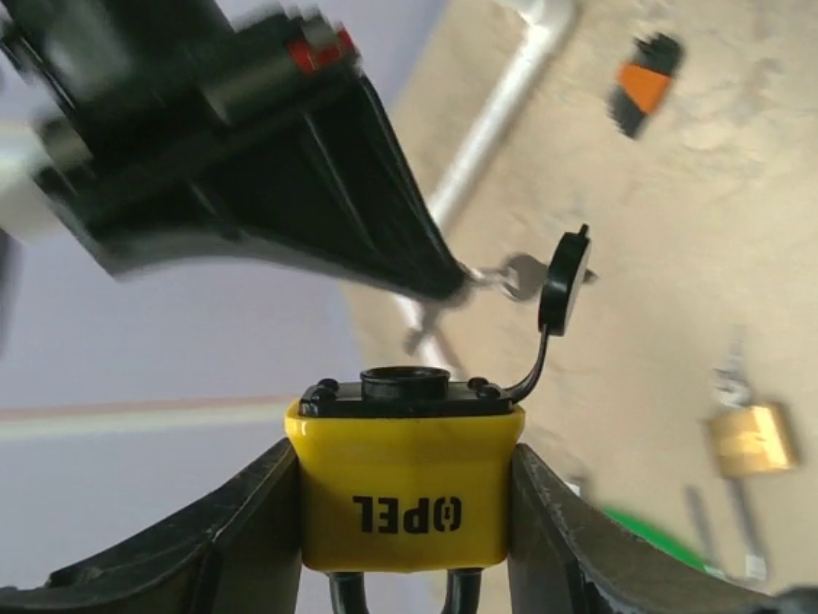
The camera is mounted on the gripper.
[request] From the camera's angle, does the yellow padlock seen at 402,436 head right if it's pushed at the brass padlock seen at 749,431?
[reply] yes
[request] Is the brass padlock seen at 749,431 neither left of the centre nor in the exact middle of the photo?
[reply] yes
